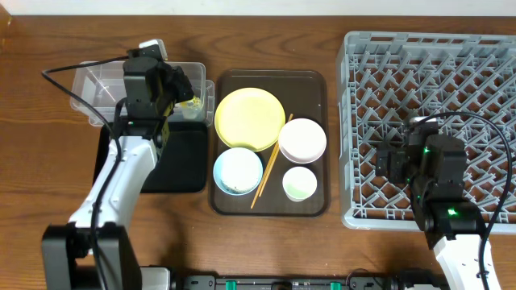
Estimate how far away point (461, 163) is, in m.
0.551
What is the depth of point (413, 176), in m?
0.656
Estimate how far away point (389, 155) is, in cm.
69.7
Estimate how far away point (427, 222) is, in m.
0.547
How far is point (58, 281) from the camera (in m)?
0.430
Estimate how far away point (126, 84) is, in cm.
59.3
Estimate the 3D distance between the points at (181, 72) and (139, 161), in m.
0.236
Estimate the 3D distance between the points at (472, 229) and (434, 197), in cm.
7.5
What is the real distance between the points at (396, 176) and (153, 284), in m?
0.485
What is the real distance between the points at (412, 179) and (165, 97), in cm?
47.3
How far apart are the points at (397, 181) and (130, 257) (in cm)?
50.7
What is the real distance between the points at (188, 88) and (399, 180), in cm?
45.1
